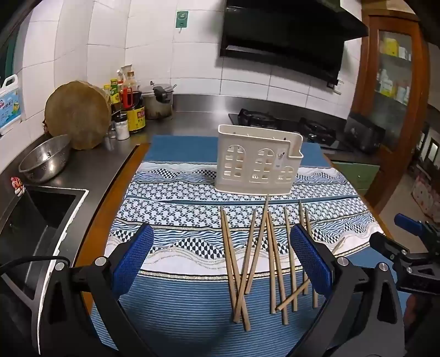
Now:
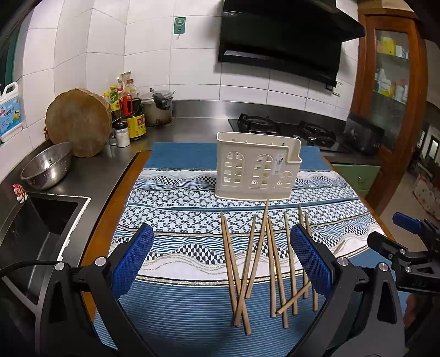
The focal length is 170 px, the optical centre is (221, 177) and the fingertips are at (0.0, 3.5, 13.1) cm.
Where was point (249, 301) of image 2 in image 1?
[249, 296]
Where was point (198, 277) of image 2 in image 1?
[197, 271]
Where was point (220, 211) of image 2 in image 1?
[219, 205]
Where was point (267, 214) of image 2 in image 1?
[267, 209]
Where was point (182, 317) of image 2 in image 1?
[181, 312]
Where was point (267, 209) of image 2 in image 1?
[267, 204]
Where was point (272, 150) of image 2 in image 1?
[273, 144]
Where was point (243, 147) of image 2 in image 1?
[244, 141]
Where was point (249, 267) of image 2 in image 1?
[248, 262]
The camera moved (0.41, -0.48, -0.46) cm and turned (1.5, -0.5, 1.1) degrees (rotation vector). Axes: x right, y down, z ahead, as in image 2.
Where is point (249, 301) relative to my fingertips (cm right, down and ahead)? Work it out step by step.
In image 1: (249, 296)
Lens distortion: too large to triangulate
Estimated depth ≈ 20.7 cm
Right of the camera ≈ 4.3 cm
Down from the camera ≈ 19.0 cm
From the fingertips = (right, down, depth) - fingertips = (4.3, 19.0, 20.7) - (0.0, 3.5, 13.1) = (4.3, 15.5, 7.6) cm
If I closed now, would that point be between the fingertips? no
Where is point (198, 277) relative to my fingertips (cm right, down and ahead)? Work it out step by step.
In image 1: (197, 271)
Lens distortion: too large to triangulate
Estimated depth ≈ 23.9 cm
Right of the camera ≈ -3.7 cm
Down from the camera ≈ 16.2 cm
From the fingertips = (right, down, depth) - fingertips = (-3.7, 16.2, 23.9) - (0.0, 3.5, 13.1) = (-3.7, 12.7, 10.8) cm
If I closed now, would that point be between the fingertips? no
